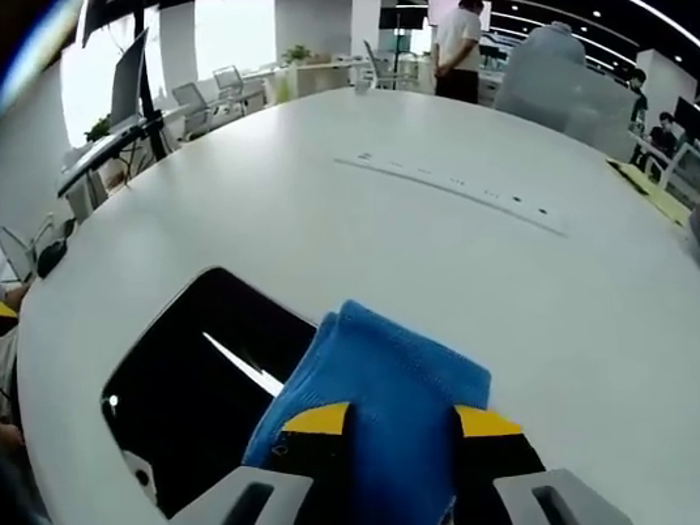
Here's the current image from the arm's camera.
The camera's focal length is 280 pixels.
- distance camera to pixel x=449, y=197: 10.5 inches
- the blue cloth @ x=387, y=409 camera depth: 4.1 inches
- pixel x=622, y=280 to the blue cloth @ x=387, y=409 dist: 10.4 inches
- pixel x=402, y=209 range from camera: 10.0 inches
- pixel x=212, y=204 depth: 11.6 inches
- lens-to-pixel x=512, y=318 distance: 6.2 inches
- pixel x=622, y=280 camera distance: 6.7 inches
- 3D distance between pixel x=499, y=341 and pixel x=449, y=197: 6.6 inches
